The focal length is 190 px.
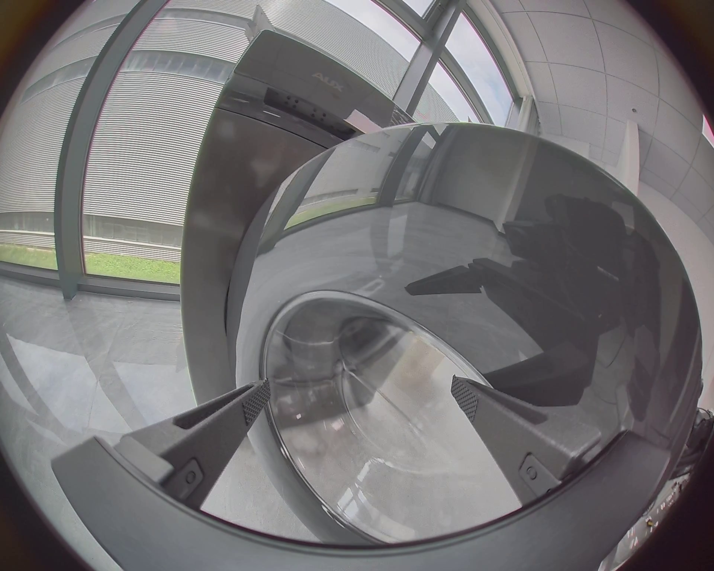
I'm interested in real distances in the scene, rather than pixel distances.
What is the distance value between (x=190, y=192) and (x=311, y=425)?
688mm

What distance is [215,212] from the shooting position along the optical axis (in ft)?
0.616

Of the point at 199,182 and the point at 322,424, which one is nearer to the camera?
the point at 199,182

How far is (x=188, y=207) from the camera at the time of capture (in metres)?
0.168

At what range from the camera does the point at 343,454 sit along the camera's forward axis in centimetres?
48.9

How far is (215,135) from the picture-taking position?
0.476ft

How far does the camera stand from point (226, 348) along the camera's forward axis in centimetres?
27.1

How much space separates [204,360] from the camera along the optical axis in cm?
26.2

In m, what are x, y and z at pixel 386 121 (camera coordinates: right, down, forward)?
(0.042, -0.234, 0.222)

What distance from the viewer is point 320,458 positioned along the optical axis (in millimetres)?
451

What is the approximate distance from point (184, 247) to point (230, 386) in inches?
11.25

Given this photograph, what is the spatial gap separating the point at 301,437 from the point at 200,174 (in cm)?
68.8

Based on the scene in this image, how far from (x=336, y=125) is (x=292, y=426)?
2.443ft

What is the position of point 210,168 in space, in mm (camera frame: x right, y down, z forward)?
(-162, -130, 161)

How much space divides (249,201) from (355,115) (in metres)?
0.174

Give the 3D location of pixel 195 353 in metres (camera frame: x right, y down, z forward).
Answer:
(-0.265, 0.112, 0.248)

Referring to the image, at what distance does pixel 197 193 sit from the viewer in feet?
0.548

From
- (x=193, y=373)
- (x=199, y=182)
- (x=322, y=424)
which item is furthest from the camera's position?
(x=322, y=424)

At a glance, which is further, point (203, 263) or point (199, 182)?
point (203, 263)

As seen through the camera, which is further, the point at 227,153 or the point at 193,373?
the point at 193,373

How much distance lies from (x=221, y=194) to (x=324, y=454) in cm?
69.0

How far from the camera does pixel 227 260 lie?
221mm

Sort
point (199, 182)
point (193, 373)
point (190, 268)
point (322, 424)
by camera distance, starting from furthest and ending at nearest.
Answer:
point (322, 424)
point (193, 373)
point (190, 268)
point (199, 182)
